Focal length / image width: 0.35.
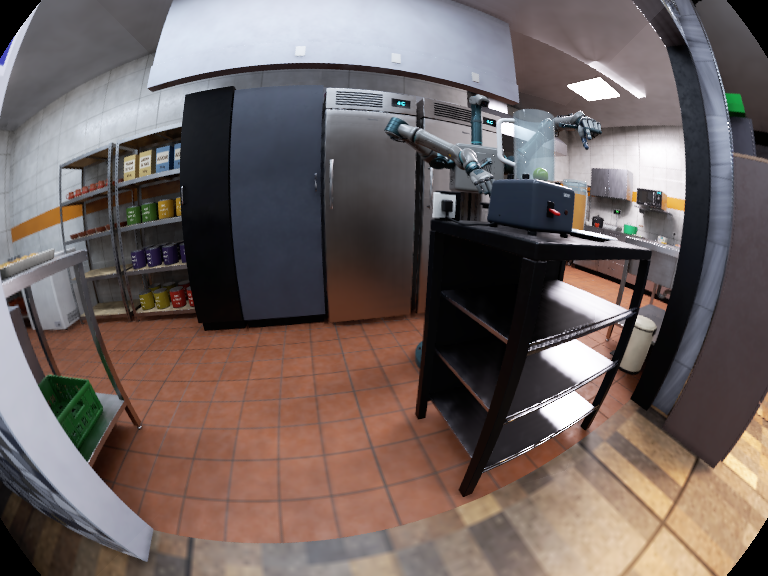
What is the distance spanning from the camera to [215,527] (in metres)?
0.530

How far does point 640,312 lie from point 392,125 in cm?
277.5

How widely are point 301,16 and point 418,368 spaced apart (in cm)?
265.6

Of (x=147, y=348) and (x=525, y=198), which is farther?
(x=147, y=348)

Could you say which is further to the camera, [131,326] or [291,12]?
[131,326]

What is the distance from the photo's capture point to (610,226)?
3638 mm

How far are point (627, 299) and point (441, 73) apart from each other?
12.069ft

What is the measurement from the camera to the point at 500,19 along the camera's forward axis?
151.8 centimetres

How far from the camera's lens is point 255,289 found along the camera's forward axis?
1.860 m

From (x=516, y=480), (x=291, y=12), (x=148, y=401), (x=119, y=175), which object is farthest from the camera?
(x=119, y=175)

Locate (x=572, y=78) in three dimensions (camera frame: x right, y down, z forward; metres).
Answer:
(2.565, -2.850, 2.226)

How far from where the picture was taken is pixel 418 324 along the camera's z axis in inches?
85.08

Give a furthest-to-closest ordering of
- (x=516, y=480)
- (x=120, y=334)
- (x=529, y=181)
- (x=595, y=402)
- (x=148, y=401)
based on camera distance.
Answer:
1. (x=120, y=334)
2. (x=148, y=401)
3. (x=595, y=402)
4. (x=516, y=480)
5. (x=529, y=181)

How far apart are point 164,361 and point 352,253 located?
5.304 feet

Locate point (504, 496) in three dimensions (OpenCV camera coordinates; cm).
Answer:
(44.8, 77.6, 72.2)

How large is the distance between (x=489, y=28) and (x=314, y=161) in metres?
2.141

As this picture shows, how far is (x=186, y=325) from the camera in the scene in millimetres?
1947

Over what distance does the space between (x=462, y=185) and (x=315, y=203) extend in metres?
1.051

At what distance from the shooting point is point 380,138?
173.6cm

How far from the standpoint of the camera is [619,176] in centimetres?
324.4

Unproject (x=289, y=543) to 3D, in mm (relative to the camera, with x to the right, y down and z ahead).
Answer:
(-304, 821, 550)

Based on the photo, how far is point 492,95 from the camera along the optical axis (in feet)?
5.921

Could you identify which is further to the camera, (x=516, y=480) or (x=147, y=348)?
(x=147, y=348)
